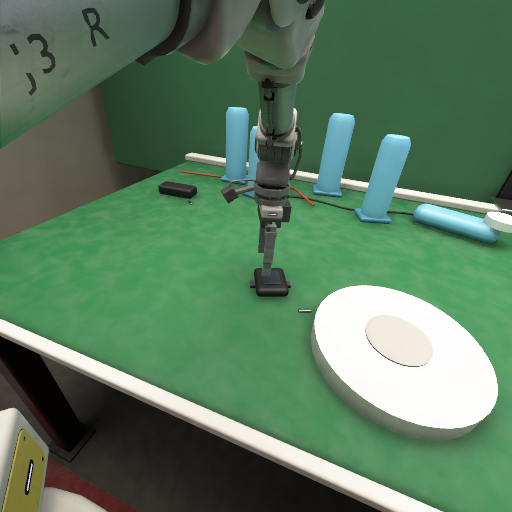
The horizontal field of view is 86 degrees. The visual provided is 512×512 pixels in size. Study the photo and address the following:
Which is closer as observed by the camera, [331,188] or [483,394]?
[483,394]

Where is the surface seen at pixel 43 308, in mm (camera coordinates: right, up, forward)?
(-399, -99, 515)

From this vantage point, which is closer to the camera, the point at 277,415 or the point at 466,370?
the point at 277,415

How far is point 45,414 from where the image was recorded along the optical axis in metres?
0.80

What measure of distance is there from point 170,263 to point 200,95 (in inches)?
40.88

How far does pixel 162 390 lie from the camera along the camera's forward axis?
38.1cm

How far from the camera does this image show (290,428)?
36.9cm

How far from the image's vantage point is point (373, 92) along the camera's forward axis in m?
1.08

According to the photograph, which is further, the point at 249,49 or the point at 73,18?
the point at 249,49

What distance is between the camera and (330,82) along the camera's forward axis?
111.7cm

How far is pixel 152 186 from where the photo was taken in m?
1.06

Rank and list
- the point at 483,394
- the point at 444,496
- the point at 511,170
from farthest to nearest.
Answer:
the point at 511,170 → the point at 483,394 → the point at 444,496

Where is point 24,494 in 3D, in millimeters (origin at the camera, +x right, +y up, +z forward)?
(-172, -178, 204)

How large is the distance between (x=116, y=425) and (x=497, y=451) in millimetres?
1139

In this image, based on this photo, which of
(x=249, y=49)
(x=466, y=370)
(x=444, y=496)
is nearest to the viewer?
(x=249, y=49)

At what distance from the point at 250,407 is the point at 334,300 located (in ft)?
0.83

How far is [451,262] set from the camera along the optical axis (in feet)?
2.44

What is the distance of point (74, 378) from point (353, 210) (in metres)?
1.33

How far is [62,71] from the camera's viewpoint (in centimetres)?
7.3

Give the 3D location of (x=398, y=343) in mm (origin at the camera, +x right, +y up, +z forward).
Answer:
(235, -144, 453)

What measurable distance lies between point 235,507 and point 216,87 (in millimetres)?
1634

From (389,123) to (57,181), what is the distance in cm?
168.2

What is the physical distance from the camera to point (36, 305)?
1.707 ft
